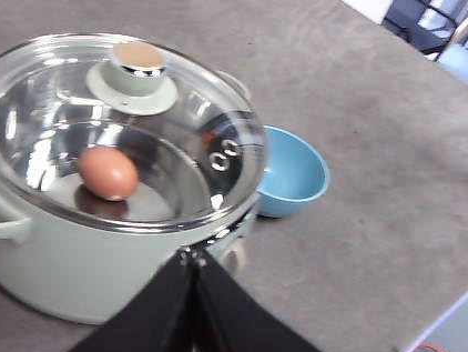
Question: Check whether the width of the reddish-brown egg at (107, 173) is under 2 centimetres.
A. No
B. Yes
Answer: A. No

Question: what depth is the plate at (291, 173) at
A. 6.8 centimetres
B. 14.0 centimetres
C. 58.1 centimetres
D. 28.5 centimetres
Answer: C. 58.1 centimetres

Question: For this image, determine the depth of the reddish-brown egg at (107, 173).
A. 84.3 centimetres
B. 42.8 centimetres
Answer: B. 42.8 centimetres

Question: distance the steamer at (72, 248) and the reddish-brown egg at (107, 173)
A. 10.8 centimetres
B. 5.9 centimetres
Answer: A. 10.8 centimetres

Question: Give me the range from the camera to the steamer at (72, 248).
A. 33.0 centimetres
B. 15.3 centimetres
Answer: A. 33.0 centimetres

